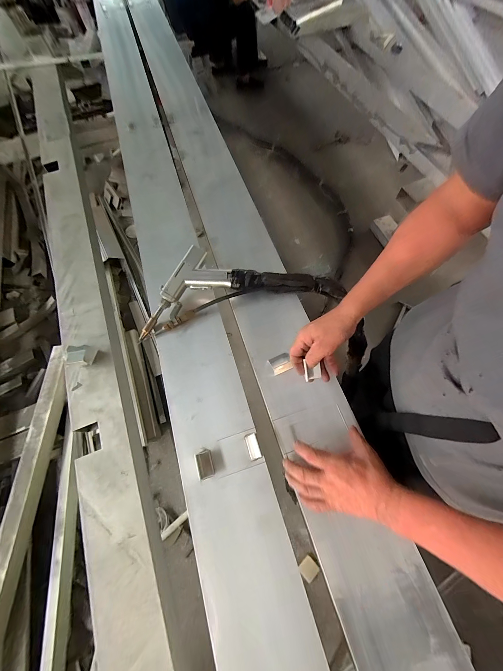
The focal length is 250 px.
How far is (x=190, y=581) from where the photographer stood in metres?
0.966

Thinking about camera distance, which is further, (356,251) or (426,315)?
(356,251)

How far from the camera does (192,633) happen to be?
2.931 feet

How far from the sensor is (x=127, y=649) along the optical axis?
42.7cm

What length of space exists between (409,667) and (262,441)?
0.843 m

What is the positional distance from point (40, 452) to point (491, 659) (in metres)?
1.816

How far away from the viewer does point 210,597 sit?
392 millimetres

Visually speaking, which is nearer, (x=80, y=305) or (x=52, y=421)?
(x=80, y=305)

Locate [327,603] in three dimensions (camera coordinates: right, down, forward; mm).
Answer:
(277, 981, 930)

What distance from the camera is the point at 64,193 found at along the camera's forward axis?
2.846 ft

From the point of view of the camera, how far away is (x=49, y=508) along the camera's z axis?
105.5 cm

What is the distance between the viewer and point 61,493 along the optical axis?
1.047 m

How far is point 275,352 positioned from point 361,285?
0.267m

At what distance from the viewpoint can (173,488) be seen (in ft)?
3.674

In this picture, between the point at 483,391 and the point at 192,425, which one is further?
the point at 192,425

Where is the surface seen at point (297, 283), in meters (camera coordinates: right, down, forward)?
(0.102, -0.116, 0.562)

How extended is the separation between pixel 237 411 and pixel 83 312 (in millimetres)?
519

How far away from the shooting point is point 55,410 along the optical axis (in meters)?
1.105

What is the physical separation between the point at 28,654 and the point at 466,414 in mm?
1538

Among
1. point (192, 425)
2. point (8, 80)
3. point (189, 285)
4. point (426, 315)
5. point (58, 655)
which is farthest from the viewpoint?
point (8, 80)

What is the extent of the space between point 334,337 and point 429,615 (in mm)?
422

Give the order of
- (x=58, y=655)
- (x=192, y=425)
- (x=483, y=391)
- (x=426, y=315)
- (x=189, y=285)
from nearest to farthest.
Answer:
(x=483, y=391) → (x=426, y=315) → (x=192, y=425) → (x=189, y=285) → (x=58, y=655)

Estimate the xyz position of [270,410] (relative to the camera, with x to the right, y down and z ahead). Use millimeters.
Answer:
(37, 145, 491)
